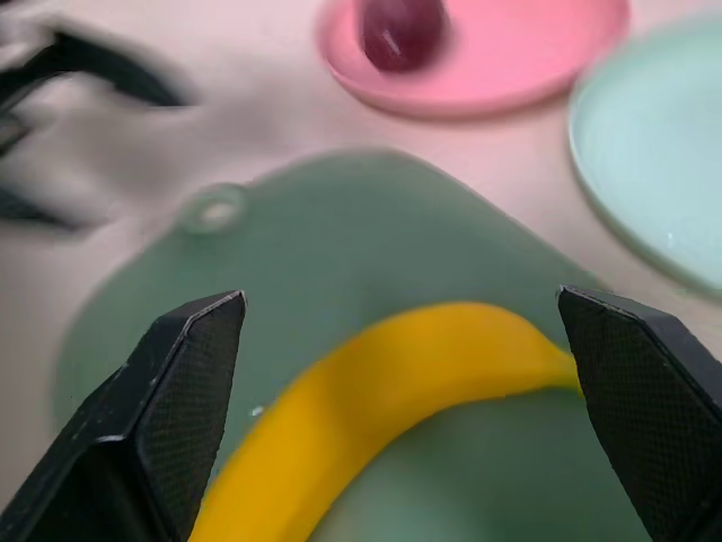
Which is nearer in depth, the surface at (719, 317) or the banana seen at (373, 390)?
Answer: The banana seen at (373, 390)
What is the distance between the surface at (719, 317) and the banana seen at (373, 390), measured point to point?
Answer: 13.5 cm
Who's farther from the camera here, the surface at (441, 127) or the surface at (457, 317)?
Answer: The surface at (441, 127)
Given the surface at (649, 288) and the surface at (577, 358), return the one farther from the camera.
Answer: The surface at (649, 288)
